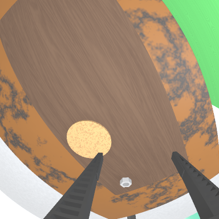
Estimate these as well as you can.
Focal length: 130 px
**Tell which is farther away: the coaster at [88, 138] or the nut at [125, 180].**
nut

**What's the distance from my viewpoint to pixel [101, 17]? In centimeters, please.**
16.0

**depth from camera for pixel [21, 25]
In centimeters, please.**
16.3

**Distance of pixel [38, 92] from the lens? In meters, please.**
0.211

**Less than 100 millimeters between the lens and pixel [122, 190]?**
nope

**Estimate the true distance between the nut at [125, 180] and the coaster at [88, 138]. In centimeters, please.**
14.5

